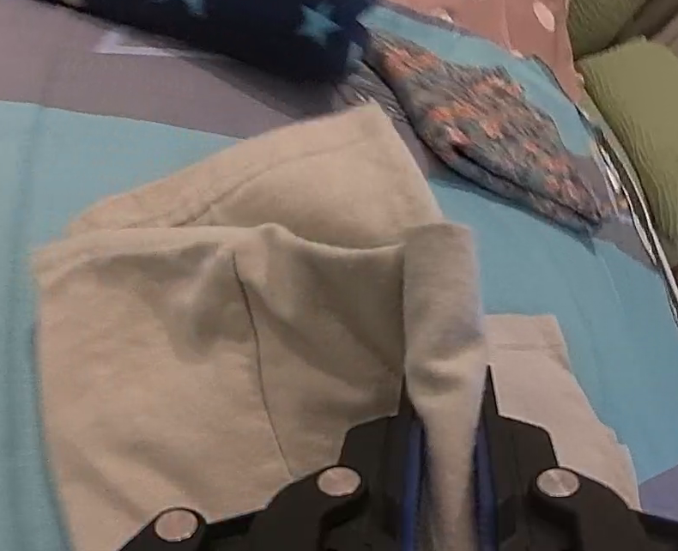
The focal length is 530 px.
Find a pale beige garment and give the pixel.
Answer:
(235,301)

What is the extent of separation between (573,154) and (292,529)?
689 millimetres

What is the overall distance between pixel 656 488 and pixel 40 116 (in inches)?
18.35

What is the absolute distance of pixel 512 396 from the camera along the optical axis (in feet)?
0.962

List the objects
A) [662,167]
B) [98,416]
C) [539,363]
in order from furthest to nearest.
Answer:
[662,167], [539,363], [98,416]

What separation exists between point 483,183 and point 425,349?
318 millimetres

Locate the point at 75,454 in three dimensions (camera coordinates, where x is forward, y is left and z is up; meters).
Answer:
(0.156, 0.091, -0.060)

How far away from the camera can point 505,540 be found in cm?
6.7

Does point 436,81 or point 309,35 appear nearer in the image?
point 309,35

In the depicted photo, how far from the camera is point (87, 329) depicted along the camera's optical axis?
17.4cm

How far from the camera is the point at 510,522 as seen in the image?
70 millimetres

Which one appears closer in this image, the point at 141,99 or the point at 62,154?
the point at 62,154

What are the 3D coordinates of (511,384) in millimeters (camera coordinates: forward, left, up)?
(298, -100, -66)

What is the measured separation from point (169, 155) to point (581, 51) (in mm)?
1266

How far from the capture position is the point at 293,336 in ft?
0.500

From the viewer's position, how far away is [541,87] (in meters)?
0.740

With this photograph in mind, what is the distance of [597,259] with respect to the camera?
0.477 metres

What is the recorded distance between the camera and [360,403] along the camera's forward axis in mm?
149
